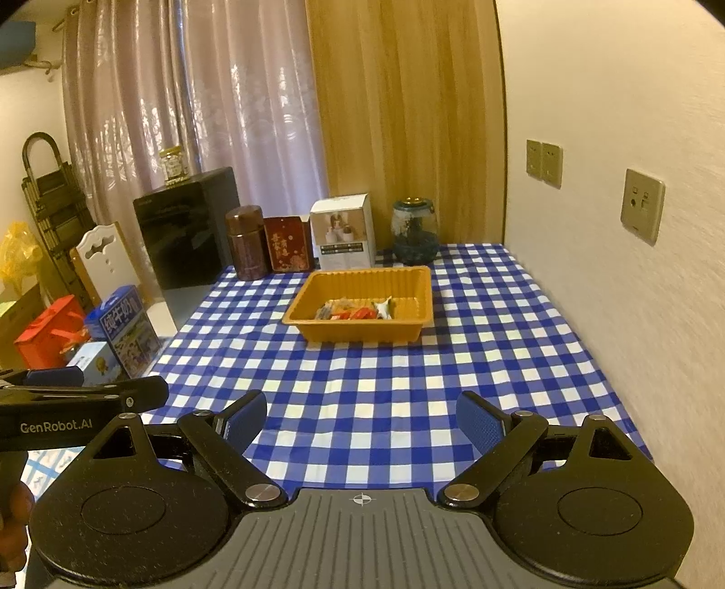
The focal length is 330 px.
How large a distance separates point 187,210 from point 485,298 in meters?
0.975

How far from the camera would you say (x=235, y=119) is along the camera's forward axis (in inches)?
60.22

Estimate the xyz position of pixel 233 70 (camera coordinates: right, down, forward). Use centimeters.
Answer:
(-68.2, -129.0, 136.2)

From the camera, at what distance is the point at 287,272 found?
3.080ft

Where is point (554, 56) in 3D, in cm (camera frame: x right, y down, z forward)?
(38.3, -51.1, 44.5)

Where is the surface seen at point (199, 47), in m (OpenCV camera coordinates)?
(-0.888, -1.452, 1.262)

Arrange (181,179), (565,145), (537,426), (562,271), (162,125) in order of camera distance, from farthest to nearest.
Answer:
1. (162,125)
2. (181,179)
3. (562,271)
4. (565,145)
5. (537,426)

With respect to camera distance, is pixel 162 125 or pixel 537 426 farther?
pixel 162 125

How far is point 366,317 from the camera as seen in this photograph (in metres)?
0.622

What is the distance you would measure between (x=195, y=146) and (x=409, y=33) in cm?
142.1

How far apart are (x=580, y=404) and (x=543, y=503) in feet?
1.649

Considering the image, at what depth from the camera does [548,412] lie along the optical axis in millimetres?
438

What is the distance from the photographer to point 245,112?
150.6cm

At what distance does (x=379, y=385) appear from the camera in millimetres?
542

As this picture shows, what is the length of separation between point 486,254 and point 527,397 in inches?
21.37

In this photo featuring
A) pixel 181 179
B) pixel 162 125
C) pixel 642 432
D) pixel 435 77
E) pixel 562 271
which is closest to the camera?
pixel 642 432

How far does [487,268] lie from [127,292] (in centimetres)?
116.0

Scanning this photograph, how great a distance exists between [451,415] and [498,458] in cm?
42.9

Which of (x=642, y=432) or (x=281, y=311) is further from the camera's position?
(x=281, y=311)

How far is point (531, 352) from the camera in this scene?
1.830 ft

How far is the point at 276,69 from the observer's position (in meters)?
1.380

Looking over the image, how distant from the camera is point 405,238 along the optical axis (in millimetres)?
863

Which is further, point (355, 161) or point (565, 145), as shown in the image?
point (355, 161)
